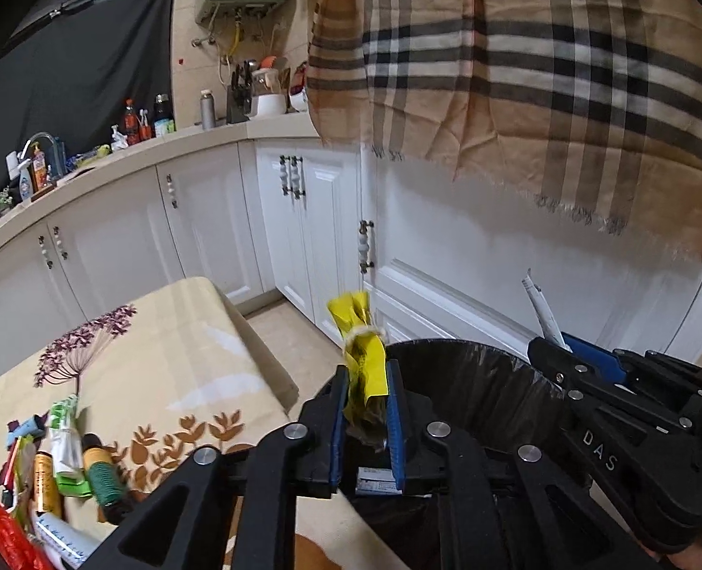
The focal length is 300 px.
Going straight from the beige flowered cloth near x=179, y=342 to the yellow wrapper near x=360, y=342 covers 18.6 centimeters.
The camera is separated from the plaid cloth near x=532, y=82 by 20.5 centimeters.
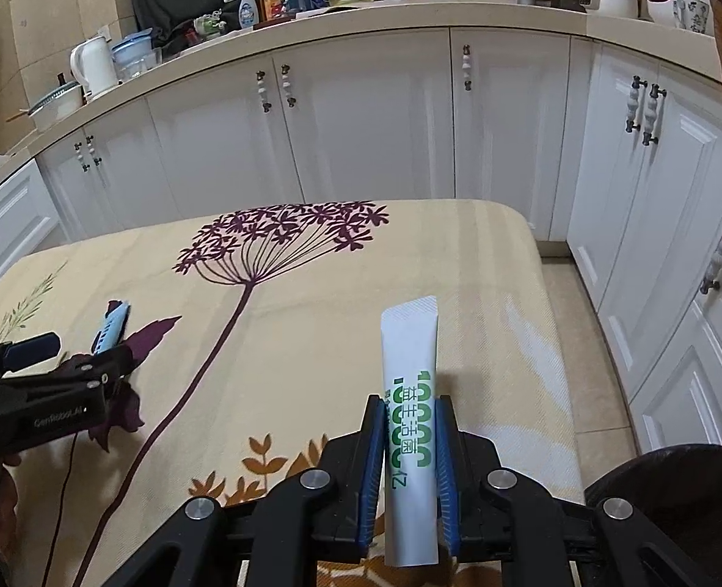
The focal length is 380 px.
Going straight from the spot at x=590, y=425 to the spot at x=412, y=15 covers 101.1 centimeters.
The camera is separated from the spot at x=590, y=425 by 68.5 centimeters.
